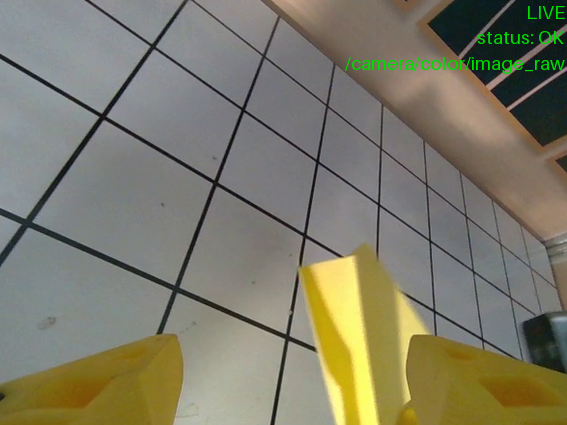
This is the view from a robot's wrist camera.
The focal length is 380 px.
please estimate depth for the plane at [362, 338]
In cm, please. 19.5
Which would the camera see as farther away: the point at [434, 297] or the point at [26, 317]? point at [434, 297]
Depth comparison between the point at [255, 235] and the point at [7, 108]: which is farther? point at [255, 235]
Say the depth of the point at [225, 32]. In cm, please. 41.9
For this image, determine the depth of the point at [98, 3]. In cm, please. 32.9
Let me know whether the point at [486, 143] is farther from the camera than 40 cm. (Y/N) Y
